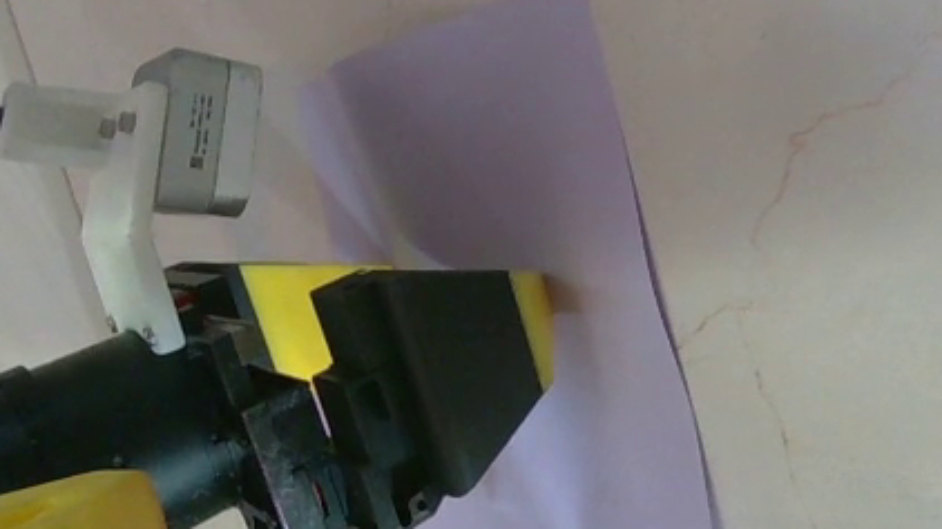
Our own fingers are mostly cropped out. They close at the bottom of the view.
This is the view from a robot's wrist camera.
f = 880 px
- side offset from the fingertips to the paper @ (467, 137) (centimetres; count left as positive): 4.1
- axial distance tip to the paper @ (467, 137) (centimetres): 19.3
